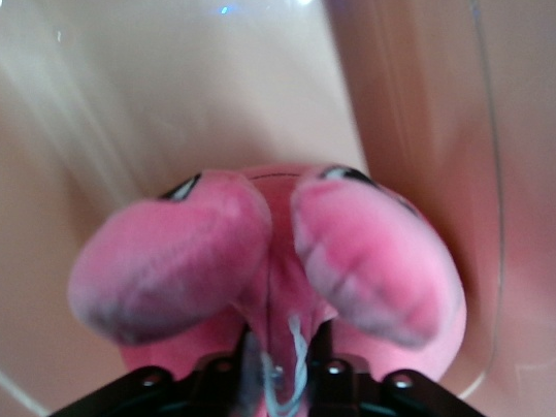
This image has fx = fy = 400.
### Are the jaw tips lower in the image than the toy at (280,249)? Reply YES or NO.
YES

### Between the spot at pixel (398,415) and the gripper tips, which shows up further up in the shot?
the gripper tips

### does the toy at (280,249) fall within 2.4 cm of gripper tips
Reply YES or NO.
NO

